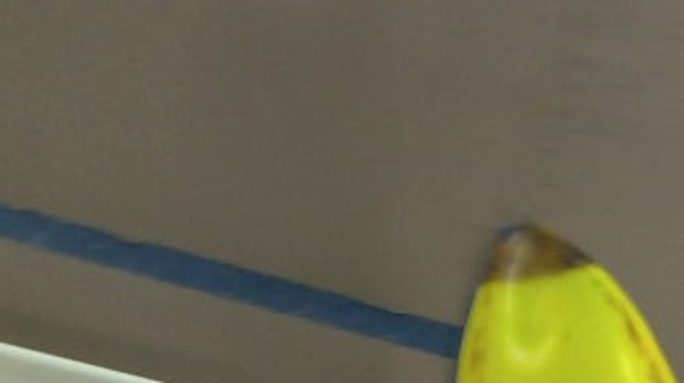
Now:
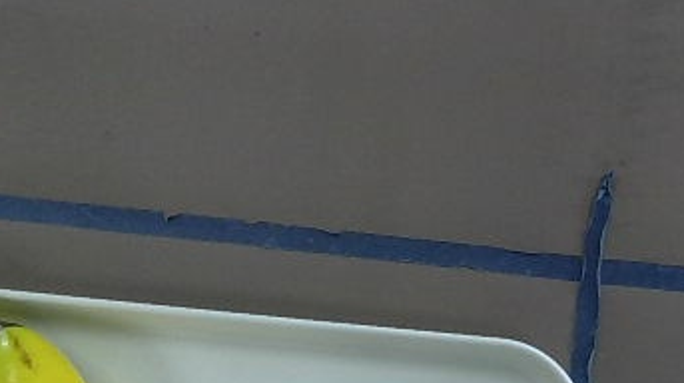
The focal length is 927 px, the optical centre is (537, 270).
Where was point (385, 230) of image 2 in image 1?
[203, 250]
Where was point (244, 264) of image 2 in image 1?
out of view
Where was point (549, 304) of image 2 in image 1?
out of view
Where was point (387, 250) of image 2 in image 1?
[201, 278]
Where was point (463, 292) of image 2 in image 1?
[295, 350]
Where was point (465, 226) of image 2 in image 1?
[313, 262]
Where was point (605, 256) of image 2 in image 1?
hidden
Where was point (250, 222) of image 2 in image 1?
[14, 208]
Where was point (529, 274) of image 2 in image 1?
[387, 340]
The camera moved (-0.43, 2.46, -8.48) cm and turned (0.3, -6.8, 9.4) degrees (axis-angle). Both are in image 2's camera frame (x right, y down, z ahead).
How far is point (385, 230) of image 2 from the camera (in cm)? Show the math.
Match in image 1: (203, 250)
Lens distortion: small
Corrected for the turn = (203, 250) rotated by (-0.3, 6.8, -9.4) degrees = (324, 300)
Disparity in y = 300 − 230 = 70 px
Pixels from centre = 300 − 270 = 30 px
Depth = (focal length × move down − pixels from centre × move ahead) ÷ disparity = (927 × 2.46 − 30 × (-8.48)) ÷ 70 = (2280.42 − (-254.4)) ÷ 70 = 2534.82 ÷ 70 = 36.2 cm
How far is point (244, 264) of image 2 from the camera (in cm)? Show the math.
Match in image 1: out of view, so can't triangulate
Depth ≈ 35.9 cm
